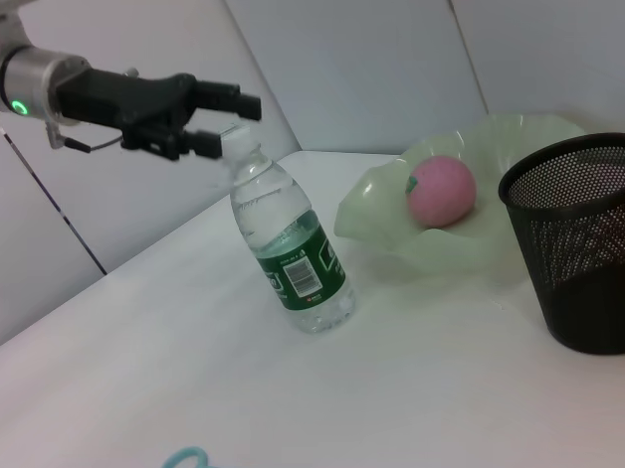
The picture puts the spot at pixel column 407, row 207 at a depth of 566 millimeters.
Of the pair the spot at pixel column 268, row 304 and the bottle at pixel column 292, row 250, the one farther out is the spot at pixel column 268, row 304.
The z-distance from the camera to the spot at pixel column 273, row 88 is 941 millimeters.
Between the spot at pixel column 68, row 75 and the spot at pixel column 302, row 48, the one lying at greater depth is the spot at pixel column 302, row 48.
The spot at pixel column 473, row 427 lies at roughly 348 millimeters from the camera.
